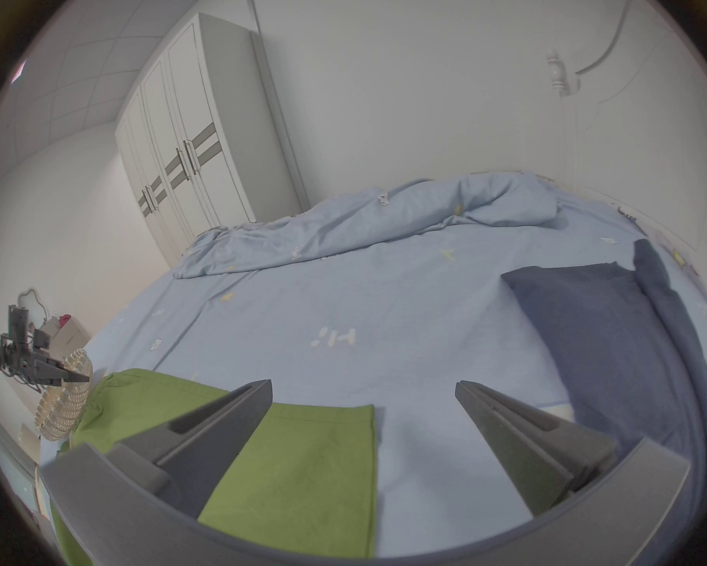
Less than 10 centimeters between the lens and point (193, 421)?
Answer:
Yes
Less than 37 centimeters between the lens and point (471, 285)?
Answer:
Yes
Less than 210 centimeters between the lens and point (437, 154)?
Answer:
Yes
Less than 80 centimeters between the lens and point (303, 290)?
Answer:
Yes
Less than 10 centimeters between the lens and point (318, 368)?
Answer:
No
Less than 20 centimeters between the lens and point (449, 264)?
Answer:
No
